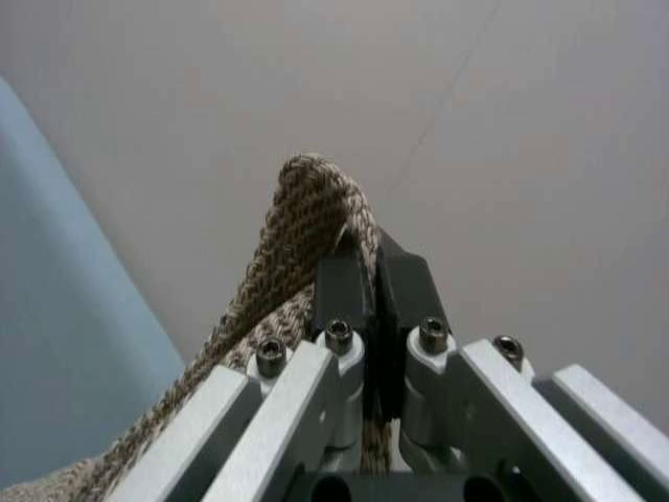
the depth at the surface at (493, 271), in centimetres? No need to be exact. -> 60 centimetres
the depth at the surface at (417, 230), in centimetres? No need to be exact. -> 65 centimetres
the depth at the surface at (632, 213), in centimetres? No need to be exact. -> 59 centimetres
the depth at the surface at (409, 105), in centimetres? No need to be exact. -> 69 centimetres
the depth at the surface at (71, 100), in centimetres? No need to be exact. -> 97 centimetres
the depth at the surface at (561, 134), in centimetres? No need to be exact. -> 62 centimetres
